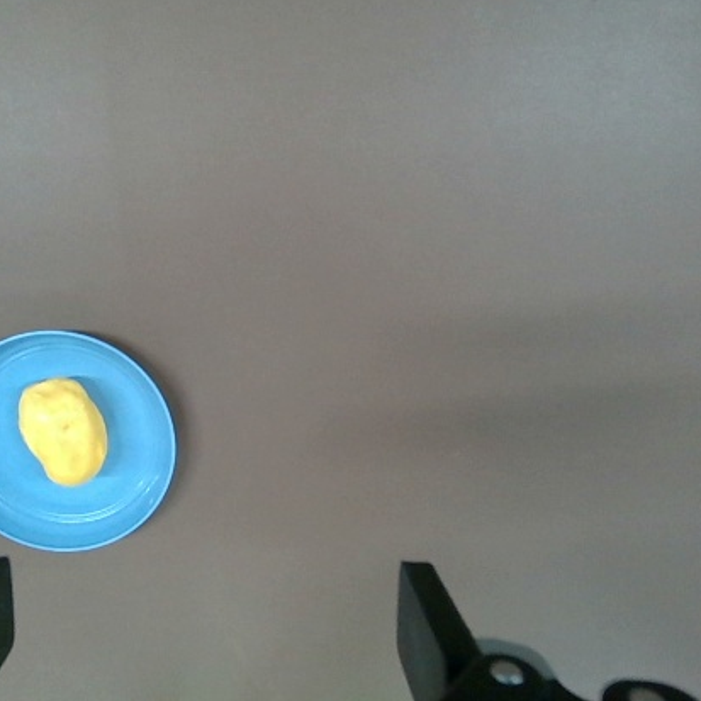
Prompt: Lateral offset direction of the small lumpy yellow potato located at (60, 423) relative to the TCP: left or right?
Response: left

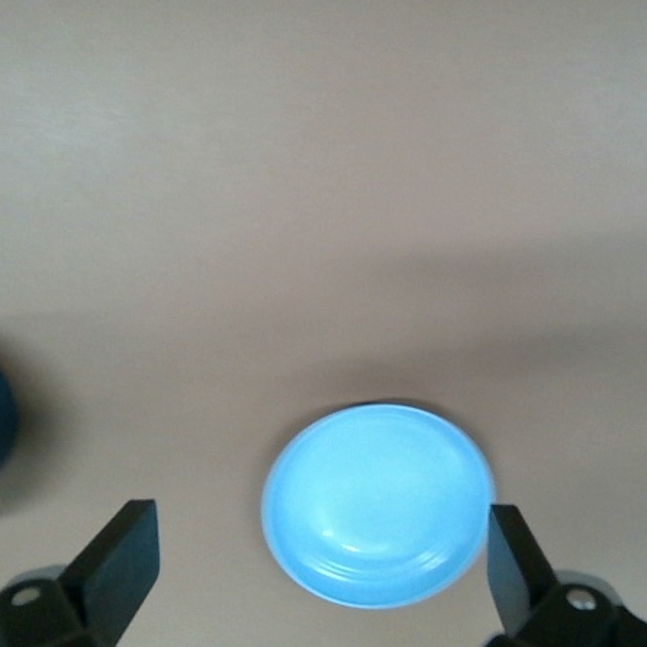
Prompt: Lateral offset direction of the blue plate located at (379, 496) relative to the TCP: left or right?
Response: right

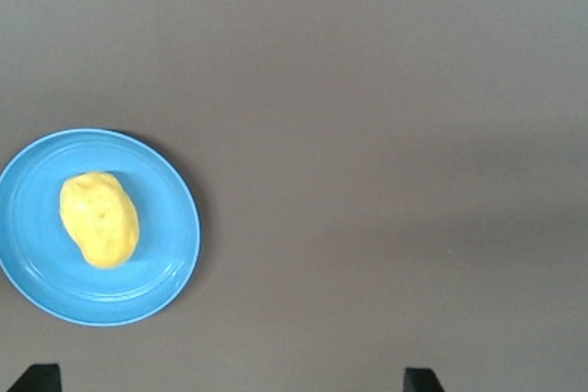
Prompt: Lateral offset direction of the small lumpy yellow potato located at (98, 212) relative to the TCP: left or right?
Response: left

